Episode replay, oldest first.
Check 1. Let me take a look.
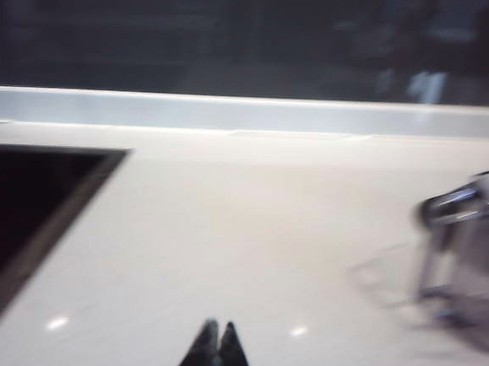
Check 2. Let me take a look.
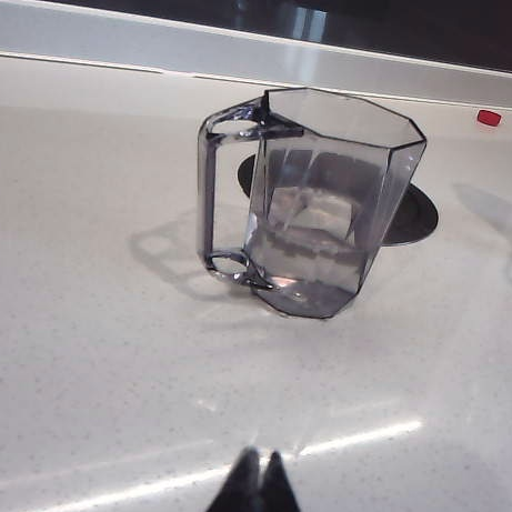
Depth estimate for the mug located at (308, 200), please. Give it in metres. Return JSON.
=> {"value_m": 0.235}
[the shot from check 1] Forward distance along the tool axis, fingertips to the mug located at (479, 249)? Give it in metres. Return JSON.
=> {"value_m": 0.125}
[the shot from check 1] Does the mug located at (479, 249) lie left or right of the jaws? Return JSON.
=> {"value": "right"}
